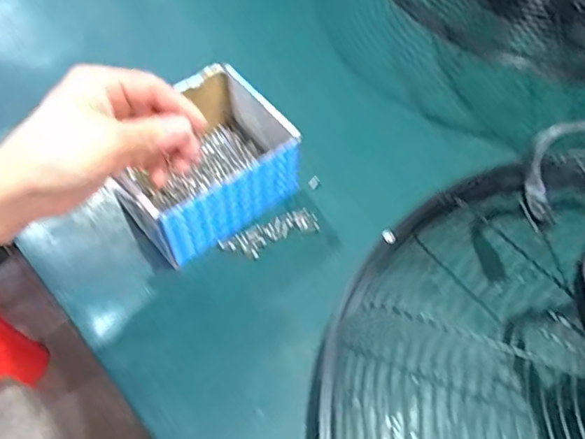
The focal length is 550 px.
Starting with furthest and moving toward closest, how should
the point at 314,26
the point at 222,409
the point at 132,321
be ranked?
the point at 314,26 > the point at 132,321 > the point at 222,409

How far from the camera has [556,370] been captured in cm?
39.0

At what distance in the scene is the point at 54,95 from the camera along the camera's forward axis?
331 millimetres

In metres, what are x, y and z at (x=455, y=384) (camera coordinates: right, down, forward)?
(0.118, 0.119, 0.395)

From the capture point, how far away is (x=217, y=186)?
40.1cm

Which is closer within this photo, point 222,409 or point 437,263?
point 222,409

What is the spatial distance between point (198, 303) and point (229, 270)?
3.6 cm

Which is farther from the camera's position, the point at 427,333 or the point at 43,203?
the point at 427,333

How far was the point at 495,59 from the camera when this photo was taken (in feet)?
1.801

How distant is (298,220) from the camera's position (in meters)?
0.461

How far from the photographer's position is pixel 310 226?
1.504 feet

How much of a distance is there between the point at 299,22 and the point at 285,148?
0.348 m

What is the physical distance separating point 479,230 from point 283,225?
158 millimetres

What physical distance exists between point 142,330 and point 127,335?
0.012m

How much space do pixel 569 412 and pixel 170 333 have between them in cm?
28.9

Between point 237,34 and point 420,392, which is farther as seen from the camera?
point 237,34

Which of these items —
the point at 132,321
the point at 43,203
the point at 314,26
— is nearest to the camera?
the point at 43,203

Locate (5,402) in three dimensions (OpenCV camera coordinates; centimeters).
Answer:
(-57.0, 36.3, 109.1)

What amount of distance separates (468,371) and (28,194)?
319 millimetres

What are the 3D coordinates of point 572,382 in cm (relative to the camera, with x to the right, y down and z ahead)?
(19.7, 11.5, 38.5)

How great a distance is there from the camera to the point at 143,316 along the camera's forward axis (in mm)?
425

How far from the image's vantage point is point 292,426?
37.4 centimetres

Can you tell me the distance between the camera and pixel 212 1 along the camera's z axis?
28.54 inches
